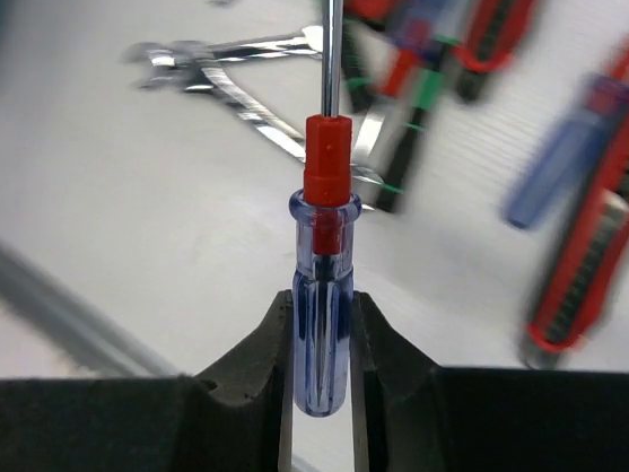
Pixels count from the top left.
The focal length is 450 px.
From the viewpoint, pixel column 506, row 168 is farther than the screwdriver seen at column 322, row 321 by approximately 11.2 cm.
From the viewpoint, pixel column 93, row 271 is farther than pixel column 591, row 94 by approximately 13.7 cm.
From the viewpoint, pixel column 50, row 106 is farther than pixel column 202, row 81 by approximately 5.1 cm.
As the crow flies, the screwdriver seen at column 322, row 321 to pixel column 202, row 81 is 22.9 cm.
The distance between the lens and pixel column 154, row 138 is 31.7 cm.
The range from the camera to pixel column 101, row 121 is 33.3 cm.
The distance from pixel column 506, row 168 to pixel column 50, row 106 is 33.7 cm.
